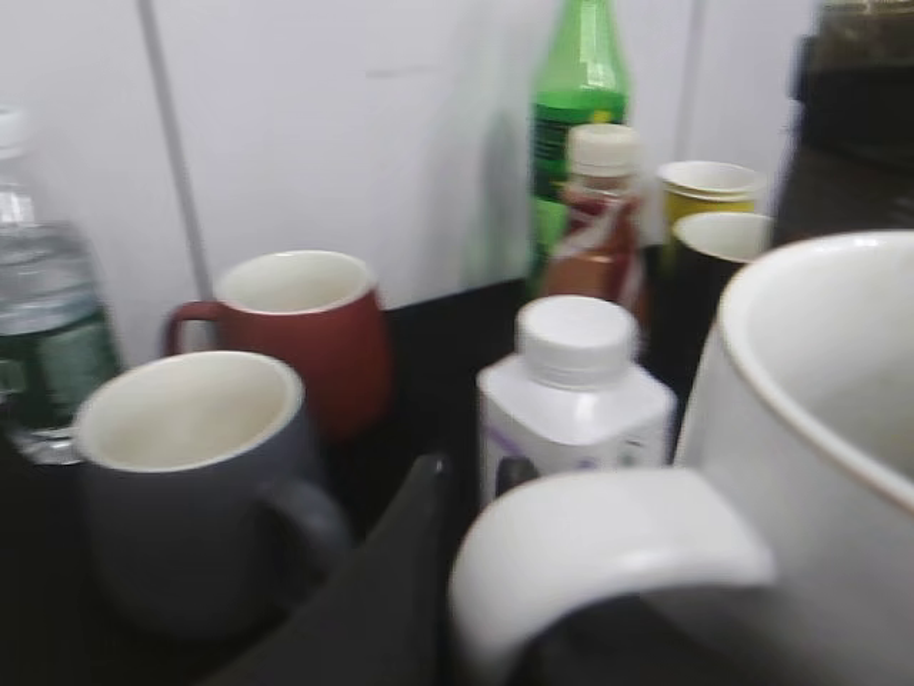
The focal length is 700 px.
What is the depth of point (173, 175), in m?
0.41
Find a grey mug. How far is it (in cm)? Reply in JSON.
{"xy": [186, 486], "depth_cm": 23.2}
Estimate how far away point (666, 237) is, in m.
0.54
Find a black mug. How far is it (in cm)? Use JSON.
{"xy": [714, 257], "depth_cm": 38.4}
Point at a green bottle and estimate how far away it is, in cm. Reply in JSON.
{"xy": [580, 100], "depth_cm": 41.7}
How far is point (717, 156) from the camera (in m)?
0.61
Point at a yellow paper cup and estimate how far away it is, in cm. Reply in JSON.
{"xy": [707, 186], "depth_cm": 54.7}
